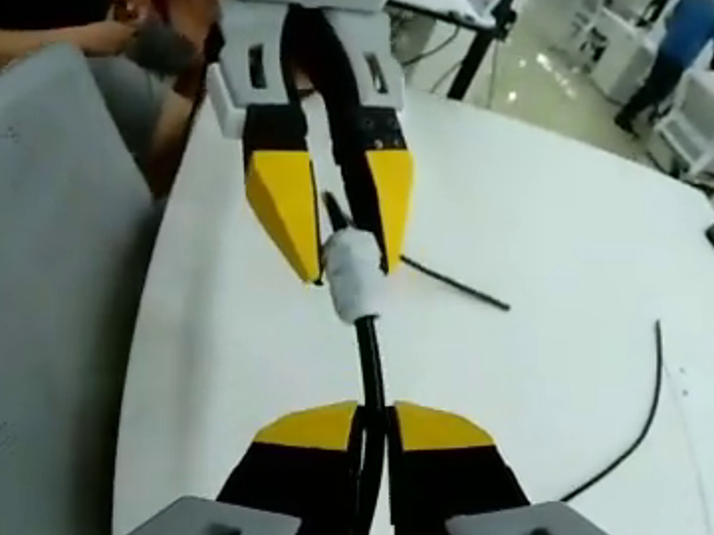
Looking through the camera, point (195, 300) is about 12 in away.
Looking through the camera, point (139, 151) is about 26 in away.
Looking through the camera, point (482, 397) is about 13 in away.
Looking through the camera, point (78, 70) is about 9 in away.
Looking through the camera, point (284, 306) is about 13 in away.
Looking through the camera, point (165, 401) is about 10 in away.
